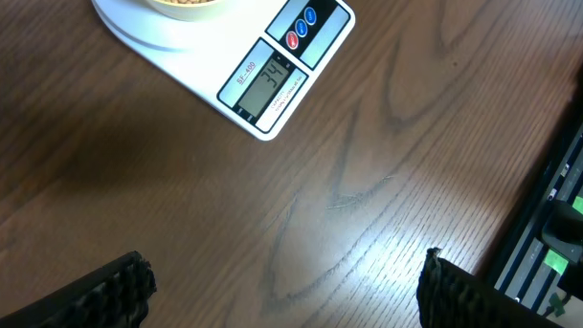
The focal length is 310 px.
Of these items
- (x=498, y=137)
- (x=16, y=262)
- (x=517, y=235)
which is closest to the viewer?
(x=16, y=262)

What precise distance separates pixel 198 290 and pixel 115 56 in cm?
22.2

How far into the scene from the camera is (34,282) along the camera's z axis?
0.26 m

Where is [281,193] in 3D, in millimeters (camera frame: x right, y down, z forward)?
(-9, 28, 291)

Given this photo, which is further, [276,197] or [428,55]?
[428,55]

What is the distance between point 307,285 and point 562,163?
284 mm

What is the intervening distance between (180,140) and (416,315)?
282 millimetres

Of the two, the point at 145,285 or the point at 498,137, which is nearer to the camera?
the point at 145,285

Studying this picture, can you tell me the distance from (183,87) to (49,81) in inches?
4.48

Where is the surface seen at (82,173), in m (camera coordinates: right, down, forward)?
(-0.182, 0.008, 0.267)

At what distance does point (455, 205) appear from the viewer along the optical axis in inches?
12.42

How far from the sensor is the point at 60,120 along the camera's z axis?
0.875 feet

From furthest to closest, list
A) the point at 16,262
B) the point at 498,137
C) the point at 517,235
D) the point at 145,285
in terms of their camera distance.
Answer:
the point at 498,137, the point at 517,235, the point at 16,262, the point at 145,285

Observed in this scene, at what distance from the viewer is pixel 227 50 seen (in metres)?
0.27

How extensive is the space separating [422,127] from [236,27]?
20.3cm

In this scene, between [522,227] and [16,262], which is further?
[522,227]

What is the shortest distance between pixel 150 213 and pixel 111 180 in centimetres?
4.5

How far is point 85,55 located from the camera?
27.2 cm

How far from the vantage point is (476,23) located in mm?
329

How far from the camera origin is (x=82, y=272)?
26.3 cm

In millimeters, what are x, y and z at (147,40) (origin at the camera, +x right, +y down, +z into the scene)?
(-116, -100, 249)

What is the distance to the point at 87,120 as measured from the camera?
0.27 meters

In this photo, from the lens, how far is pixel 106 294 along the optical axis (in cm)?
7.9
